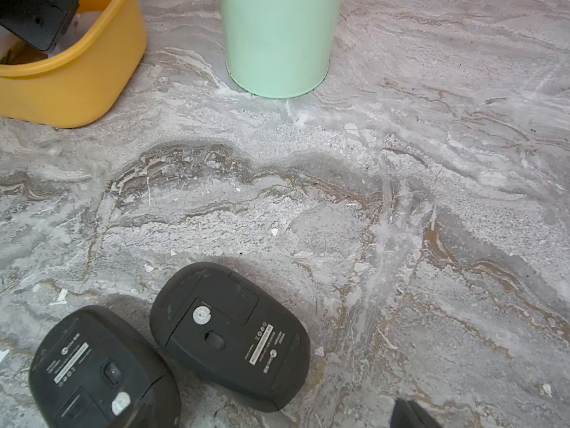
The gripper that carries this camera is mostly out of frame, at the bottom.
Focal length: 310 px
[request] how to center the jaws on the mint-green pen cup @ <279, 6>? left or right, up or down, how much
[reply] right by 0.1 cm, up by 13.2 cm
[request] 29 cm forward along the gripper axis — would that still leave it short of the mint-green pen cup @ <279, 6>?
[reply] no
